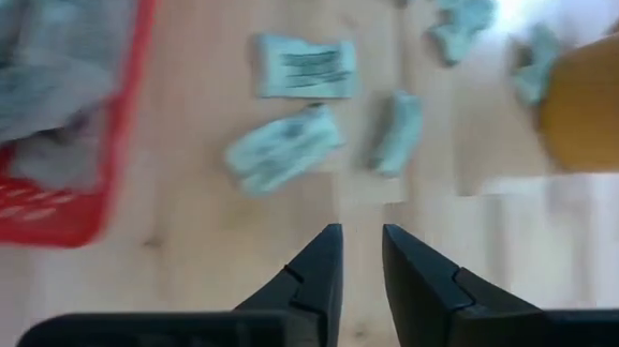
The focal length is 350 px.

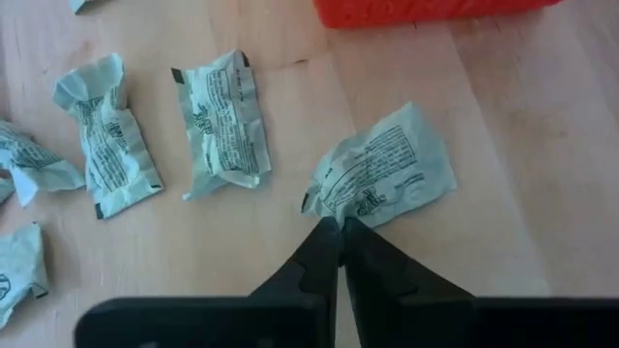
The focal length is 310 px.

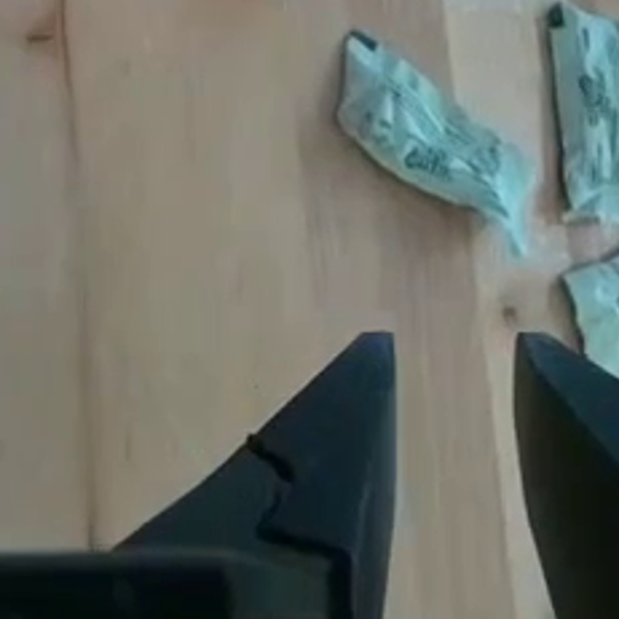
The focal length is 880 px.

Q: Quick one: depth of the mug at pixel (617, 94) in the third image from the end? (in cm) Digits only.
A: 21.2
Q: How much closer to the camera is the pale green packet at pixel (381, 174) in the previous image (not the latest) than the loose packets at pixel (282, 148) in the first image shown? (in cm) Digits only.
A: 6.5
